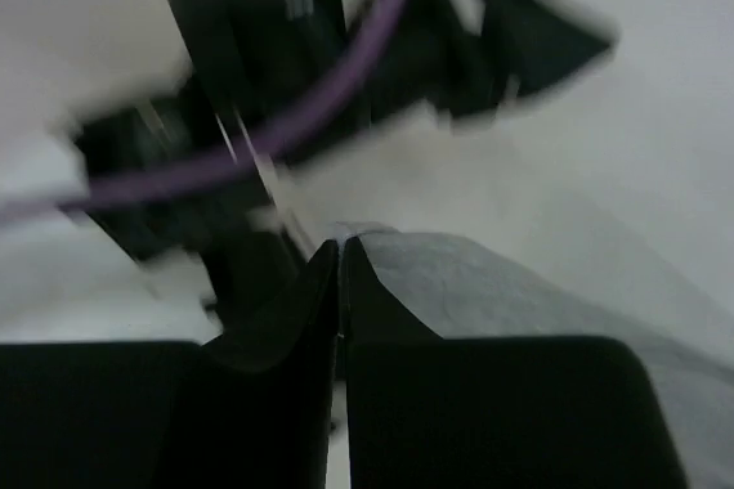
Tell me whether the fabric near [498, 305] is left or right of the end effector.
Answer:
right
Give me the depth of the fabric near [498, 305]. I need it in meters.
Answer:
about 0.413 metres
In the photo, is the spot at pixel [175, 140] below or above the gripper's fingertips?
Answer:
above
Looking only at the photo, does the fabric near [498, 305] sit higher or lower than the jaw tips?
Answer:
lower
